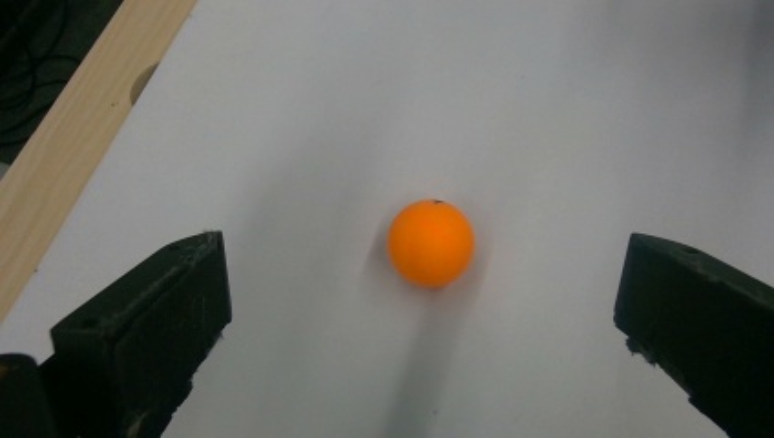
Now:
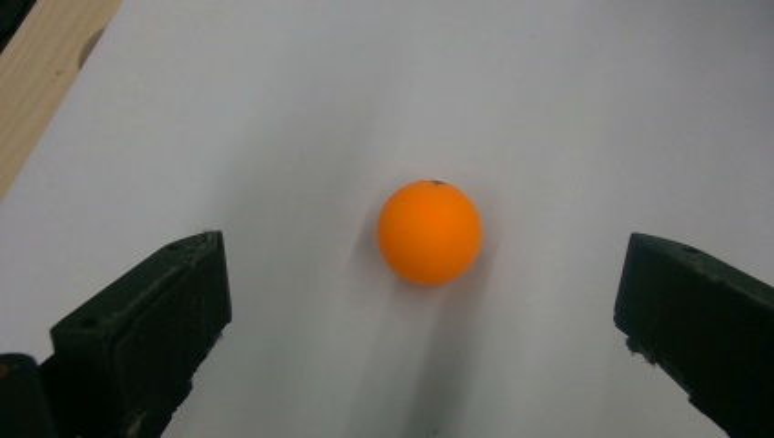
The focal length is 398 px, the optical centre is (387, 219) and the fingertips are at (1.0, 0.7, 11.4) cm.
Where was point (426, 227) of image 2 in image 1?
[427, 238]
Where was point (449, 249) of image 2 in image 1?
[447, 256]
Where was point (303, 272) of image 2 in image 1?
[321, 278]
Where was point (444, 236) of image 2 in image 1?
[441, 246]
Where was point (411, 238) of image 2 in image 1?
[415, 247]
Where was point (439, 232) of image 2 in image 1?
[437, 243]
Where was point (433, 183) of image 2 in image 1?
[434, 202]
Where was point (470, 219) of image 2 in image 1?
[464, 232]
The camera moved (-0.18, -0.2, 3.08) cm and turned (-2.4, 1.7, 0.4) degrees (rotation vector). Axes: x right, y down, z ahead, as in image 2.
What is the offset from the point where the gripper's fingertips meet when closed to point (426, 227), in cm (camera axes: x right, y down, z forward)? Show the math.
In image 1: (427, 238)
Lens distortion: small, but the shift is too small to rely on once the turn is undone
Depth ≈ 14.2 cm
Right of the camera = (x − centre x) × depth / focal length = (426 − 387) × 14.2 / 398 = 1.4 cm
Down from the camera = (y − centre y) × depth / focal length = (227 − 219) × 14.2 / 398 = 0.3 cm
Offset = (right, down, depth) − fingertips = (1.4, 0.3, 14.2) − (1.0, 0.7, 11.4) = (0.4, -0.4, 2.8) cm
Is that point where the fingertips would close? no
